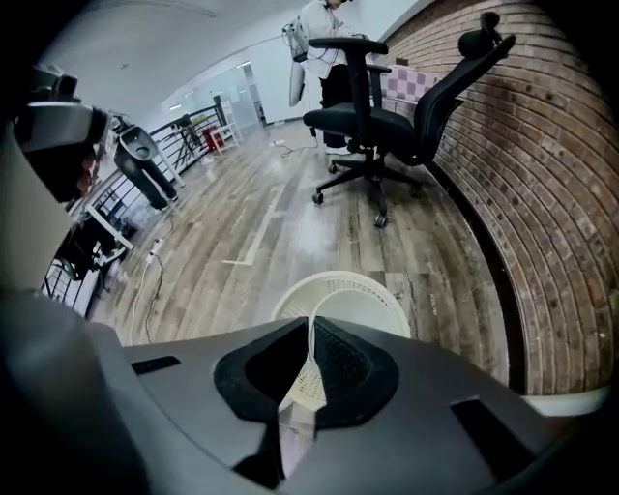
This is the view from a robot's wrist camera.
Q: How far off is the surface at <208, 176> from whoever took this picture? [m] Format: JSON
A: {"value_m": 1.601}
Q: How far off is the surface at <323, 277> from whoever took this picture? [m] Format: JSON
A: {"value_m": 0.323}
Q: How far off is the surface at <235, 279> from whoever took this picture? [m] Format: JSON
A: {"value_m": 0.639}
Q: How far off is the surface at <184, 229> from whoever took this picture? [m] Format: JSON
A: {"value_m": 0.974}
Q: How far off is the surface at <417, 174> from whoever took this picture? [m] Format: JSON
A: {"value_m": 0.946}
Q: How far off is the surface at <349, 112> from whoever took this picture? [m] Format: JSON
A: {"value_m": 0.433}
